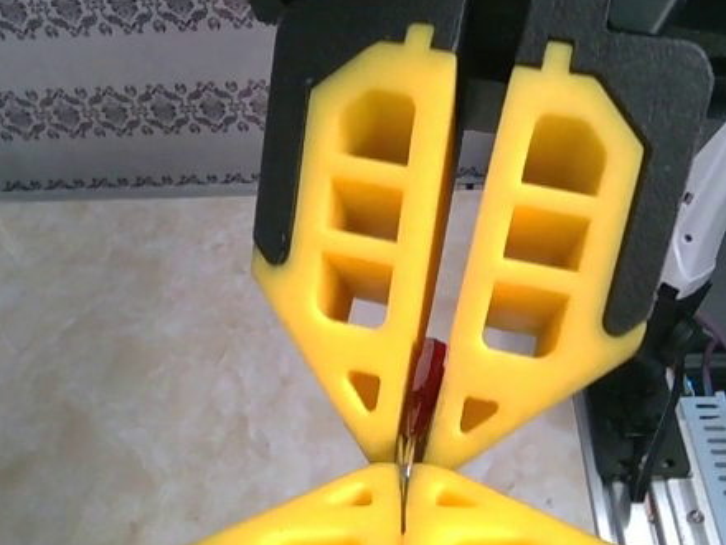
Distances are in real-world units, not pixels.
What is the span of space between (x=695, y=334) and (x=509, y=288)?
0.419 m

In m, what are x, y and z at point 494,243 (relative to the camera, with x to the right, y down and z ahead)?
(0.018, -0.004, 0.090)

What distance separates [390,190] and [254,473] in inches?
19.37

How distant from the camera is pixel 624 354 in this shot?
0.089 m

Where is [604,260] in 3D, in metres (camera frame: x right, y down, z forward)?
(0.033, -0.002, 0.088)

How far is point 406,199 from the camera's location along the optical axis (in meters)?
0.093

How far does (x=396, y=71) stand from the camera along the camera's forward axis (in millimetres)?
92

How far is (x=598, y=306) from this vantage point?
0.089 m

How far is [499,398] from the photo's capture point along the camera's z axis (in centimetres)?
9.2

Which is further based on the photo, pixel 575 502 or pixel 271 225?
pixel 575 502

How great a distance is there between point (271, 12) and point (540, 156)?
6.4 cm

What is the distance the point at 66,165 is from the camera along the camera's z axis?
33.67 inches

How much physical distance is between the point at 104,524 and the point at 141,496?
0.108 ft

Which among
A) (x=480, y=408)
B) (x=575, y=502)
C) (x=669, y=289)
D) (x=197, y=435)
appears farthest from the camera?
(x=197, y=435)

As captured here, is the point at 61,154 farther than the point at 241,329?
Yes

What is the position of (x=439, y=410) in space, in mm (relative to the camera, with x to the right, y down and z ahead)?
(11, 20, 94)

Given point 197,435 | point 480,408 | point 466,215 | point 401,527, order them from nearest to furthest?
point 401,527 → point 480,408 → point 197,435 → point 466,215

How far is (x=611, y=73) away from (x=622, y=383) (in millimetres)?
482

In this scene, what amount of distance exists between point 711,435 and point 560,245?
515 millimetres

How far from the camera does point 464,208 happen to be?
2.316 ft

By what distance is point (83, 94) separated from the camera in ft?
2.530

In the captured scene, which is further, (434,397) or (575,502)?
(575,502)

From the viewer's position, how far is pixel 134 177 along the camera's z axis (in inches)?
33.97
